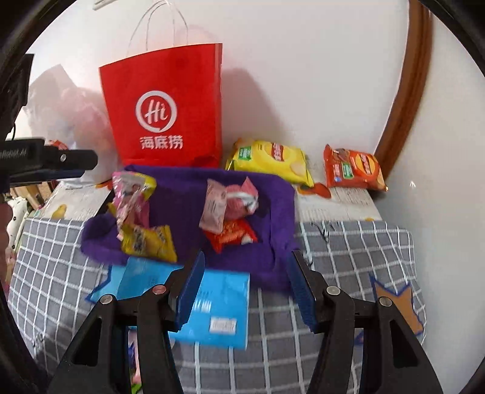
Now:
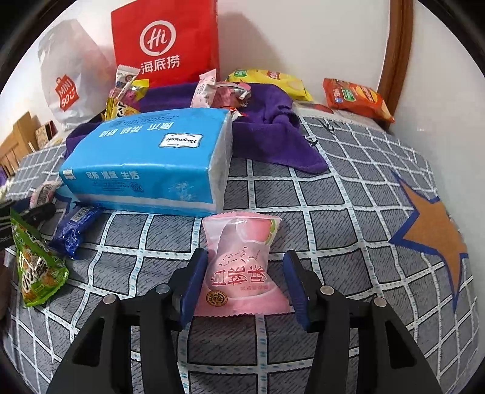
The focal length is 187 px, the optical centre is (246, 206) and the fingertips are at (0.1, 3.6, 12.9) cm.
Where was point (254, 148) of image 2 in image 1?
[264, 285]
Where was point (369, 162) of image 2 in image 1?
[352, 271]
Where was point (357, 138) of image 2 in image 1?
[347, 241]
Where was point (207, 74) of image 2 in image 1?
[216, 183]
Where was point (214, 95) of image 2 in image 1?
[224, 211]
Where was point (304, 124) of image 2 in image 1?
[304, 237]
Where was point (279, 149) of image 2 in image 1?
[282, 289]
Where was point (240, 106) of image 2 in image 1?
[247, 215]
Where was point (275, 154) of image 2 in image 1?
[279, 291]
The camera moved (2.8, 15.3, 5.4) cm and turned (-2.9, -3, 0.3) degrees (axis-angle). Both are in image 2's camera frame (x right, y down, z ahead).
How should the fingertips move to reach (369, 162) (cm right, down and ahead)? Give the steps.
Same point in image 1: (352, 271)
Lens distortion: too large to triangulate
Depth by eye ≈ 20.3 cm
Right of the camera ≈ 16.3 cm
Down from the camera ≈ -5.8 cm
From the fingertips = (right, down, depth) − fingertips = (16.3, -5.8, 20.3) − (0.1, 3.6, 12.9) = (16.2, -9.4, 7.4) cm
Would the fingertips close on that exact spot? no
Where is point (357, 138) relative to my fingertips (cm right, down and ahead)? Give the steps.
Same point in image 1: (347, 241)
Lens distortion: too large to triangulate
Depth by eye ≈ 24.1 cm
Right of the camera ≈ 17.3 cm
Down from the camera ≈ -10.5 cm
From the fingertips = (right, down, depth) − fingertips = (17.3, -10.5, 24.1) − (0.1, 3.6, 12.9) = (17.2, -14.1, 11.2) cm
Would the fingertips close on that exact spot? no
